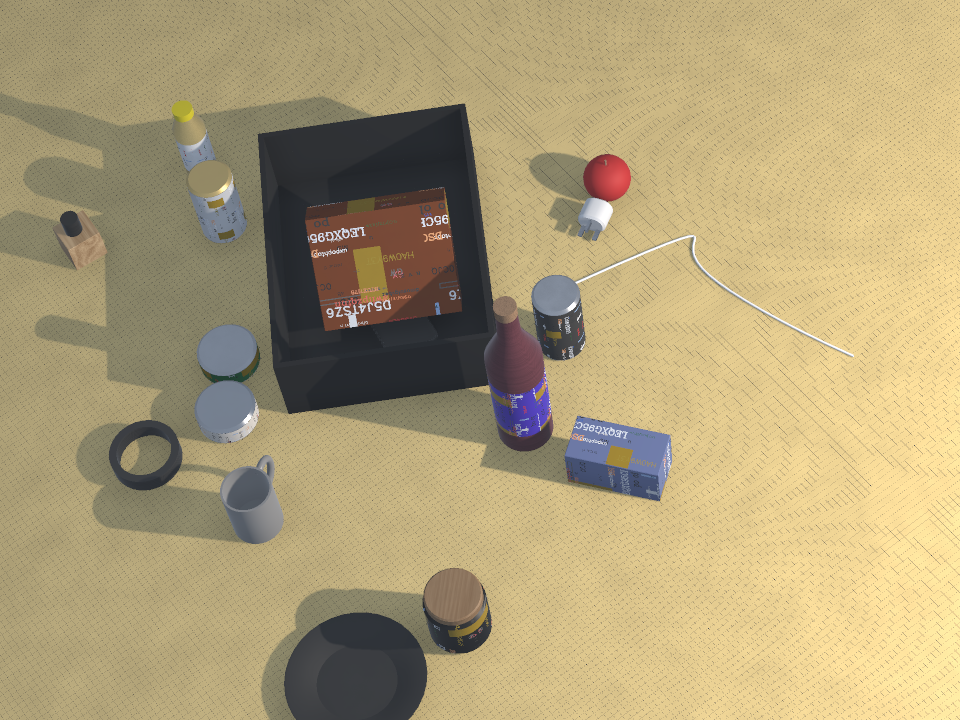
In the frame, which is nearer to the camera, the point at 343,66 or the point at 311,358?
the point at 311,358

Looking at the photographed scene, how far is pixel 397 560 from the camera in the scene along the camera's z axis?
3.065 meters

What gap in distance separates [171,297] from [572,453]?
667 millimetres

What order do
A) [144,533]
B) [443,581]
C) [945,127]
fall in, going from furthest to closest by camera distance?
[945,127] → [144,533] → [443,581]

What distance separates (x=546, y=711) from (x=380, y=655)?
230 millimetres

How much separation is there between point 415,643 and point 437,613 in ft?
0.288

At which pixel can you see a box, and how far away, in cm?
(618, 458), 303.0 cm

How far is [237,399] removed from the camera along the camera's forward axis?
3183 mm

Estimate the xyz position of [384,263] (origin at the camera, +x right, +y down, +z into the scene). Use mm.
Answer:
(-131, -133, 3188)

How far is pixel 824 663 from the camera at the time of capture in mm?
2924

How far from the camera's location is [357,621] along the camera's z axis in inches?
118.40

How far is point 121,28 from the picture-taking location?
3.609 meters

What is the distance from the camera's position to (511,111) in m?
3.443

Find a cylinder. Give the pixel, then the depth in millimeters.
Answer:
(71, 223), 3316 millimeters

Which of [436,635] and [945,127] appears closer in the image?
[436,635]

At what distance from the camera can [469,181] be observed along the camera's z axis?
323.3cm

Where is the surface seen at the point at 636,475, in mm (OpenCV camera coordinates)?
(204, 151, 3028)

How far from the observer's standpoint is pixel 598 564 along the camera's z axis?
3031mm

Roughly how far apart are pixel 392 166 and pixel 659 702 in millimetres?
932
